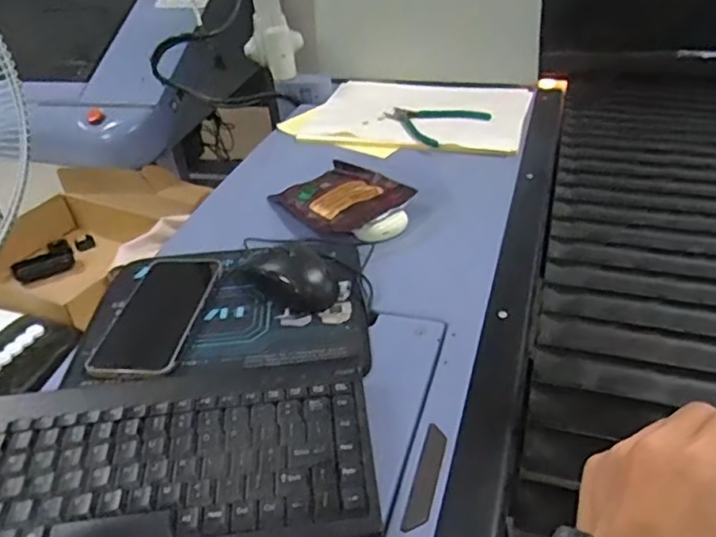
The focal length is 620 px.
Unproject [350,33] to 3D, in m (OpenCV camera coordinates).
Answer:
(-0.013, -0.393, 1.040)

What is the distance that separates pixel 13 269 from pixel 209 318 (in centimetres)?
72.6

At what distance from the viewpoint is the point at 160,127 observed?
1501 mm

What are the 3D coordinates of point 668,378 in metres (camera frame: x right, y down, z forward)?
(0.241, 0.086, 0.483)

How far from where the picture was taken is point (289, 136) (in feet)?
2.897

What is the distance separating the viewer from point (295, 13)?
1075mm

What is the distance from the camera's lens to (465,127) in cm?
84.9

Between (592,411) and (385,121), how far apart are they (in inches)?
21.48

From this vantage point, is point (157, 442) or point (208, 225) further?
point (208, 225)

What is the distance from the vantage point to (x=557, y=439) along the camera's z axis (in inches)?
17.48

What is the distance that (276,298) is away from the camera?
1.897ft

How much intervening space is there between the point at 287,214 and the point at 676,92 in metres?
0.625

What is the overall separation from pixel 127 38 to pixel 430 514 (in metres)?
1.475

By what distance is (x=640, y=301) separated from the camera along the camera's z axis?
1.843ft

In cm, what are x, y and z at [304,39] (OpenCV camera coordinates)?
(-9.2, -39.5, 106.8)

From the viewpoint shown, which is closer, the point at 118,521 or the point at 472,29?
the point at 118,521

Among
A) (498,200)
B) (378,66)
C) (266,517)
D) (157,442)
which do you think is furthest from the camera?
(378,66)

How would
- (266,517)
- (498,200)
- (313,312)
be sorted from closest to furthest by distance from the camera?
1. (266,517)
2. (313,312)
3. (498,200)

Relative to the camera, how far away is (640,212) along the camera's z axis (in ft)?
2.227

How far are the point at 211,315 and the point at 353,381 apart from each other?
0.580 ft

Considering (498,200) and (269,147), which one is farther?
(269,147)

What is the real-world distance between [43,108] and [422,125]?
3.429ft

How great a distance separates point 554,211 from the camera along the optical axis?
699 mm
